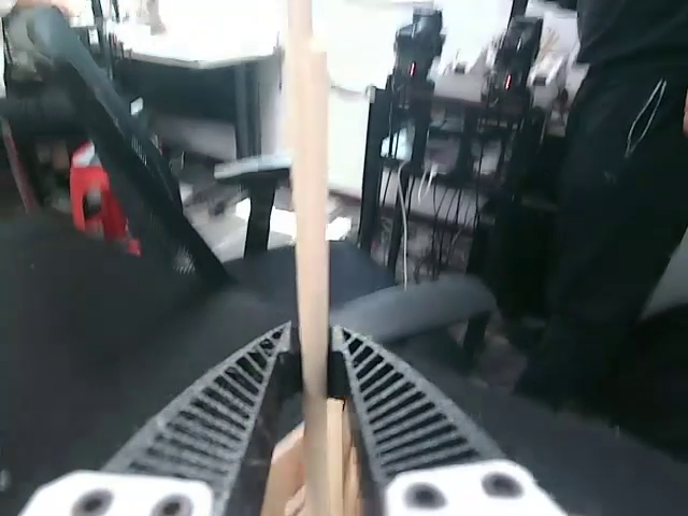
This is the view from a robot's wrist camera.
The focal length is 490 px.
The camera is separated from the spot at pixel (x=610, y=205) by 70.0 centimetres.
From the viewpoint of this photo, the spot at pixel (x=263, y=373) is 10.6 centimetres away.
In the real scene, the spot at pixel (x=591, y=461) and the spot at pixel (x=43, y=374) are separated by 42.1 centimetres, point to point.
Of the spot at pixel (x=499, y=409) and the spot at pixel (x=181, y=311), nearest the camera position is the spot at pixel (x=499, y=409).
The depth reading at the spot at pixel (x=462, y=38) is 149.9 centimetres.
